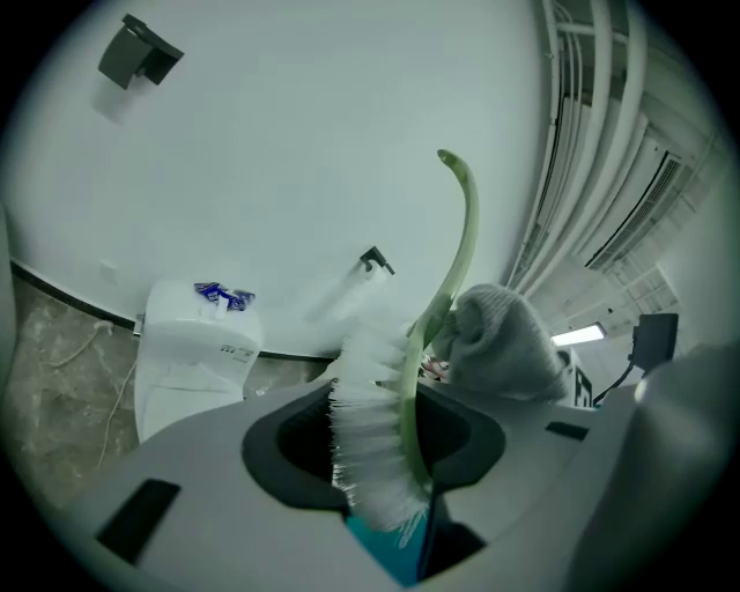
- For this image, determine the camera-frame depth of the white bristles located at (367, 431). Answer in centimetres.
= 8.0
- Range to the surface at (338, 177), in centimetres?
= 53.1
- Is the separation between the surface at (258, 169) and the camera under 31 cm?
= nope
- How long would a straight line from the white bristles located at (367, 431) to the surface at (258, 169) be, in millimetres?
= 637
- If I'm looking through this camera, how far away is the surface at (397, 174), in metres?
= 0.606
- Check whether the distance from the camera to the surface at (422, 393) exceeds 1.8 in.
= yep
